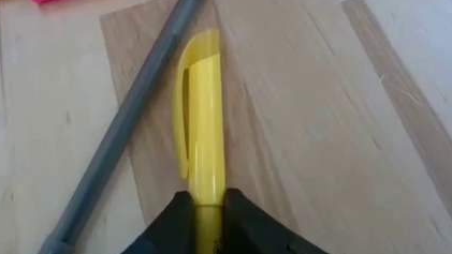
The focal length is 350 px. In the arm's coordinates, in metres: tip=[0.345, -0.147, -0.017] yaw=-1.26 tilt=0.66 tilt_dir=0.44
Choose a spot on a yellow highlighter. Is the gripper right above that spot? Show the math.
Yellow highlighter: at (200, 114)
Spot straight below the gripper: (212, 209)
Offset right in the image ≈ -0.002 m
Offset up in the image ≈ 0.025 m
Image right, in the arm's axes = (cos(yaw), sin(yaw)) = (cos(-1.26), sin(-1.26)) = (0.306, -0.952)
Image up, in the arm's axes = (-sin(yaw), cos(yaw)) = (0.952, 0.306)
Move = offset right × image right + offset up × image up = -0.002 × (0.306, -0.952) + 0.025 × (0.952, 0.306) = (0.023, 0.010) m
Target = tip + move = (0.345, -0.147) + (0.023, 0.010) = (0.368, -0.137) m
Distance to move = √(0.023² + 0.010²) = 0.025 m
Lined up (within 0.02 m)? 0.025 ≥ 0.02, so no
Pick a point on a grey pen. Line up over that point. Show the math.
Grey pen: at (120, 129)
Spot straight below the gripper: (212, 209)
Offset right in the image ≈ -0.026 m
Offset up in the image ≈ 0.023 m
Image right, in the arm's axes = (cos(yaw), sin(yaw)) = (cos(-1.26), sin(-1.26)) = (0.306, -0.952)
Image up, in the arm's axes = (-sin(yaw), cos(yaw)) = (0.952, 0.306)
Move = offset right × image right + offset up × image up = -0.026 × (0.306, -0.952) + 0.023 × (0.952, 0.306) = (0.014, 0.032) m
Target = tip + move = (0.345, -0.147) + (0.014, 0.032) = (0.359, -0.115) m
Distance to move = √(0.014² + 0.032²) = 0.035 m
Lined up to begin with (within 0.02 m)? 0.035 ≥ 0.02, so no
